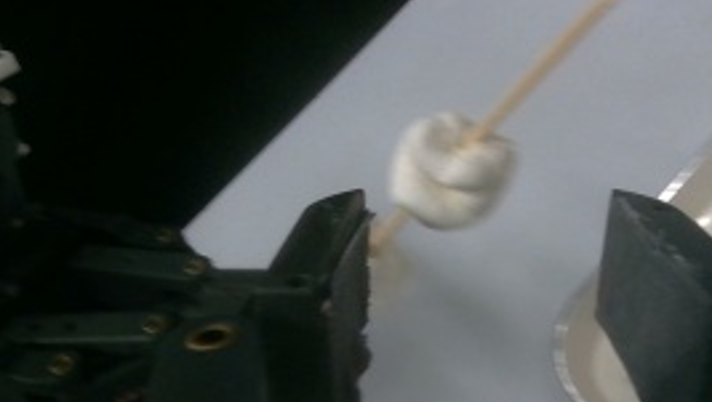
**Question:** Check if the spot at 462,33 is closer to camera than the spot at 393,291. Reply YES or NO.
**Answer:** NO

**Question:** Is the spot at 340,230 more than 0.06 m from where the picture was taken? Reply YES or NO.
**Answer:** YES

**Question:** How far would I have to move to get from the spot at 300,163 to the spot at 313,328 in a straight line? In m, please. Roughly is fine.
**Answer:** around 0.37 m

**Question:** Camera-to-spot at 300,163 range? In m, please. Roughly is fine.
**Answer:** around 0.43 m

